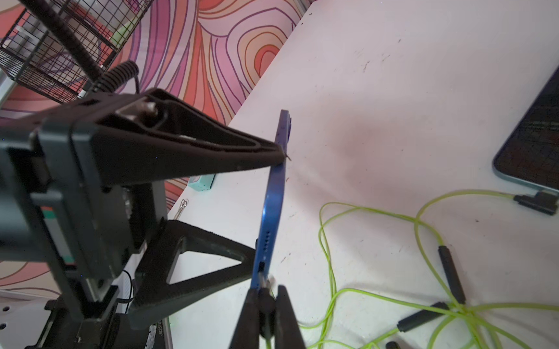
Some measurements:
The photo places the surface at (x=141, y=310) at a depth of 11.6 cm.
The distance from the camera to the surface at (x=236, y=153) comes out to 9.8 cm.
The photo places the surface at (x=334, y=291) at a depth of 22.0 cm.
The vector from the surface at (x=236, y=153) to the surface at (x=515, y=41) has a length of 30.1 cm.
